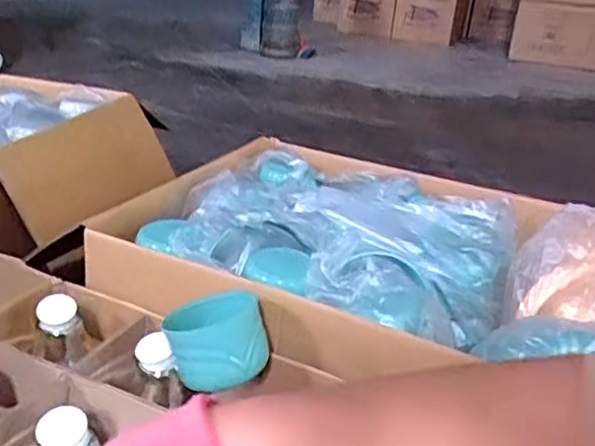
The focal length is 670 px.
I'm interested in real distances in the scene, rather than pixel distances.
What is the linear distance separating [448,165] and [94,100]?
5.428ft

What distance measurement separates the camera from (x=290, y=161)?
1149mm

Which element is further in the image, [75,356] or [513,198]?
[513,198]

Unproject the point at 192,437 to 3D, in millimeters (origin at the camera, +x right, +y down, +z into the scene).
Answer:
(-42, 86, 265)

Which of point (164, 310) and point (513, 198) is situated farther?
point (513, 198)

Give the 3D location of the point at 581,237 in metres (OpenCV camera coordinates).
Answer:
(0.326, 0.017, 0.779)

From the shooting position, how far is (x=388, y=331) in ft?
2.256

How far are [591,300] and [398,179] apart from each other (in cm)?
35.6

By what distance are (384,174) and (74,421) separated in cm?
66.3

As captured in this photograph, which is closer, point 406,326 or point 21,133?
point 406,326

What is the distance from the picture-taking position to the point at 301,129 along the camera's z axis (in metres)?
2.751

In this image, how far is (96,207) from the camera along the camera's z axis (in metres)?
1.513

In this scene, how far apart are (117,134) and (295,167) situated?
492mm

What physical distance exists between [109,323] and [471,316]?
0.467 metres

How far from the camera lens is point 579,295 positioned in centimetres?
78.9

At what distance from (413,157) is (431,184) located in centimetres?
165.2

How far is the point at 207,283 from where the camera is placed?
782 millimetres

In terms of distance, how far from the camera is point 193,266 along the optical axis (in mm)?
786

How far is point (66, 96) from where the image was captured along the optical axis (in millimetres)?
1420

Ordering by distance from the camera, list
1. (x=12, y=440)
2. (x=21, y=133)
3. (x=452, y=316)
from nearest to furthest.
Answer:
(x=12, y=440) < (x=452, y=316) < (x=21, y=133)

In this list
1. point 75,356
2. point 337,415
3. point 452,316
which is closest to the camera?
point 337,415

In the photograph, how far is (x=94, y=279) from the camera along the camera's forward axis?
837mm

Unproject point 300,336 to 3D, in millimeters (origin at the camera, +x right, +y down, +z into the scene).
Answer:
(4, 125, 732)
